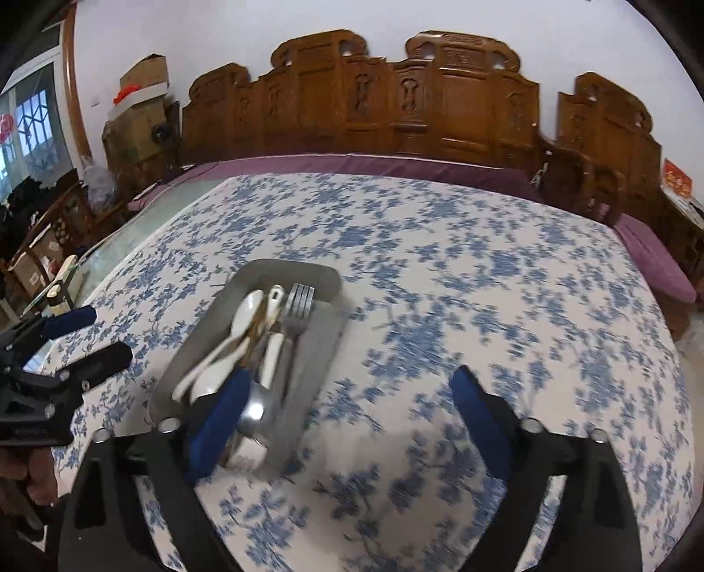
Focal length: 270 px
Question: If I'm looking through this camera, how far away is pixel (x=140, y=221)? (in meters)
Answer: About 0.601 meters

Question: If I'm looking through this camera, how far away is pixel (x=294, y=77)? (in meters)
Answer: About 1.022 meters

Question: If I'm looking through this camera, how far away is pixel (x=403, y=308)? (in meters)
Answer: About 0.299 meters

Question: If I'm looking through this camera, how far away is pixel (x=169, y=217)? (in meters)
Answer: About 0.566 meters

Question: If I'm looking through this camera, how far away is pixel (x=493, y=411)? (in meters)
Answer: About 0.083 meters

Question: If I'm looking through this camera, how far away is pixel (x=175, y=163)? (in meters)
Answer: About 1.425 meters

